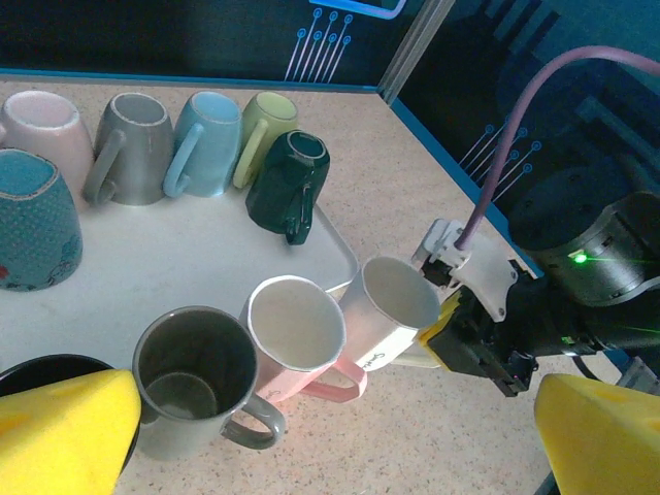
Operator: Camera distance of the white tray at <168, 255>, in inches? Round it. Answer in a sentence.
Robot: The camera sees the white tray at <168, 255> at a depth of 17 in.
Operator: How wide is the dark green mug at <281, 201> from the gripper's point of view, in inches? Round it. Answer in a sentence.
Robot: The estimated width of the dark green mug at <281, 201> is 3 in.
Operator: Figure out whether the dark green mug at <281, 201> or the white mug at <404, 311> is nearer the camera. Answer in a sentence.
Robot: Between the white mug at <404, 311> and the dark green mug at <281, 201>, the lens is nearest to the white mug.
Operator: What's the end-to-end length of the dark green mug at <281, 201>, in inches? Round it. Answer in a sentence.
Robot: The estimate for the length of the dark green mug at <281, 201> is 5 in.
